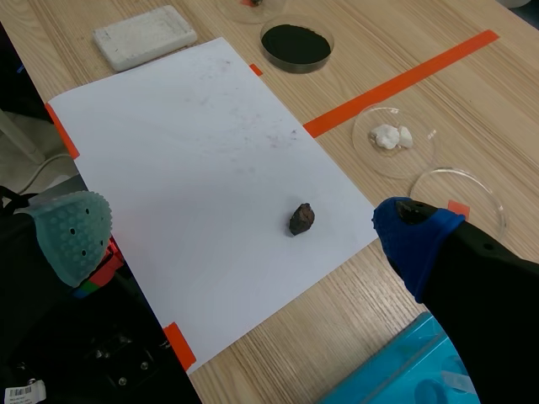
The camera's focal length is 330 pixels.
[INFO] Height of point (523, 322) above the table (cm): 21.2
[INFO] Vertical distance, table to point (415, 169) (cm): 0.0
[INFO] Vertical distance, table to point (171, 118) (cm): 0.0
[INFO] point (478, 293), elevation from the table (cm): 20.3
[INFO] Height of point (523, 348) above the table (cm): 20.9
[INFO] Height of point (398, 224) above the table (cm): 18.4
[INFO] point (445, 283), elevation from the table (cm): 19.3
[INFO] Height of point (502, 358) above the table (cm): 20.3
